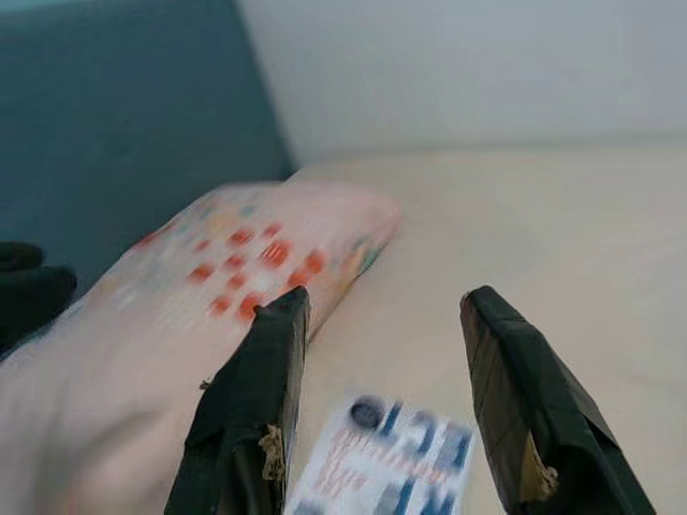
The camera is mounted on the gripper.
Who's closer to the camera, the surface at (508, 167) or the surface at (128, 297)? Answer: The surface at (128, 297).
Is distance camera to the surface at (465, 468) smaller than 90 cm? Answer yes or no. Answer: Yes.
distance the surface at (508, 167) and the surface at (403, 392) Answer: 52.8 cm.
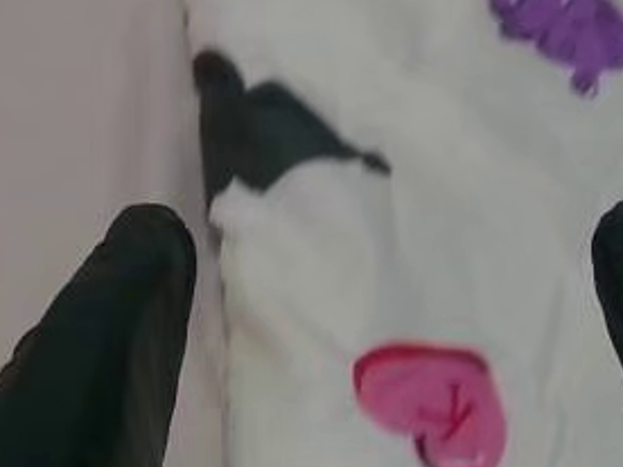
Who's closer to the camera, the surface at (332, 434) or the surface at (202, 206)? Answer: The surface at (332, 434).
Is distance camera to the surface at (240, 195) smaller than 90 cm? Answer yes or no. Answer: Yes.
distance the surface at (10, 201) and the surface at (332, 434) Answer: 25.8 cm.
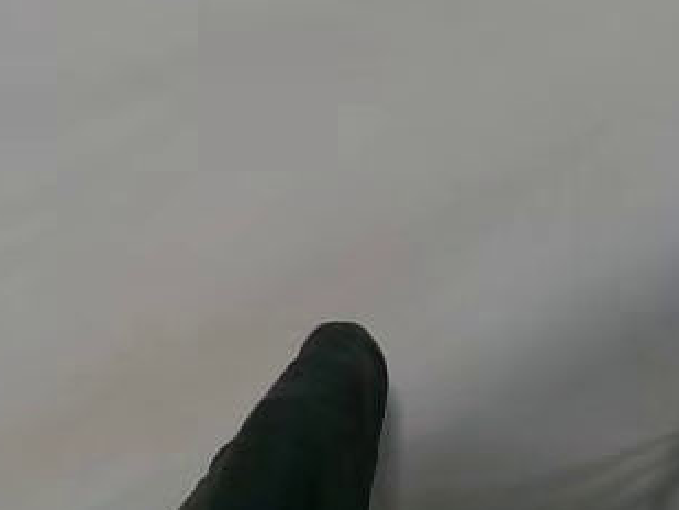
Who's closer to the camera, the surface at (462, 282) or the surface at (93, 95)? Answer: The surface at (462, 282).
Is distance camera to the surface at (414, 154) smaller than 9.7 cm? Answer yes or no. Answer: No.
distance the surface at (414, 154) and the surface at (12, 403) Answer: 6.6 cm.
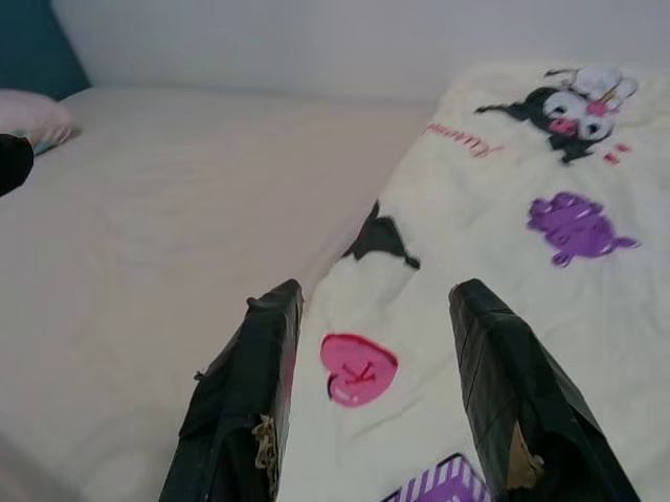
Who's closer to the camera, the surface at (638, 391) or the surface at (272, 326)? Answer: The surface at (272, 326).
Is distance camera to the surface at (426, 214) smaller than 42 cm? Answer yes or no. Answer: No.
distance the surface at (545, 91) and the surface at (352, 404) Answer: 62.9 cm.
